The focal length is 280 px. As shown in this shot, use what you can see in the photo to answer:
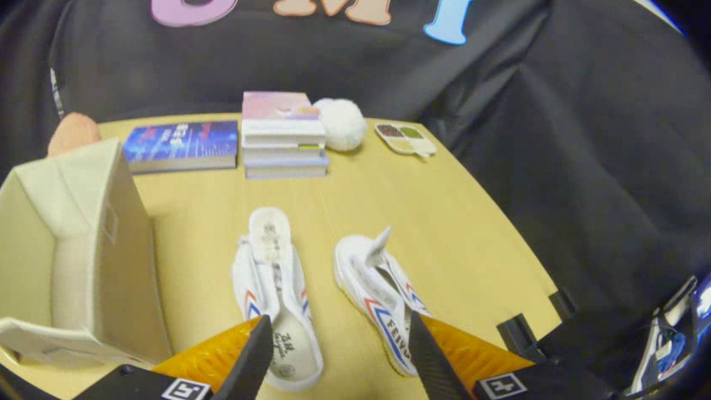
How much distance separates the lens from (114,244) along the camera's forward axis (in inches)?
7.06

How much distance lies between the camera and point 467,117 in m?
0.98

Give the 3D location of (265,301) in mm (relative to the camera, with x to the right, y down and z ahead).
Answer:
(-95, 122, 266)

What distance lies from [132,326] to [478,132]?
1.26 m

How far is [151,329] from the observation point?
201mm

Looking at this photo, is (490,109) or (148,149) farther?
(490,109)

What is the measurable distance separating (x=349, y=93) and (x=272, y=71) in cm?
25.7

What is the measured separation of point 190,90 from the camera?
65.7 cm

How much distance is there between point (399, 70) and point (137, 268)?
91.2cm

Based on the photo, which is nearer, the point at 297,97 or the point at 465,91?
the point at 297,97

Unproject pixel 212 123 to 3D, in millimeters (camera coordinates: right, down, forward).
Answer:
(-327, -208, 563)

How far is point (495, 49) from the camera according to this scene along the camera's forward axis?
81.9 cm

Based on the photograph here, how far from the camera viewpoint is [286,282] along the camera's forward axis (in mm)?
285

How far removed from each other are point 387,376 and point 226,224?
344mm

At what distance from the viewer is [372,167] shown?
63.2 cm

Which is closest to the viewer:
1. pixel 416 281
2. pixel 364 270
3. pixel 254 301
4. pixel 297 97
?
pixel 254 301

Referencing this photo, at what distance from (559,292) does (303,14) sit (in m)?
1.00

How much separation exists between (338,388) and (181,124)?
2.163 feet

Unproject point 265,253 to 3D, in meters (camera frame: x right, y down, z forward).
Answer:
(-0.104, 0.070, 0.305)

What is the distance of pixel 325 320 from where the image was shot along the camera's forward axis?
0.32 metres

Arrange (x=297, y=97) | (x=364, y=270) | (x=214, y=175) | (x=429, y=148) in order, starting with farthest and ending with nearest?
(x=429, y=148), (x=297, y=97), (x=214, y=175), (x=364, y=270)

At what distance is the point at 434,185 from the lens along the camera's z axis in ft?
2.09
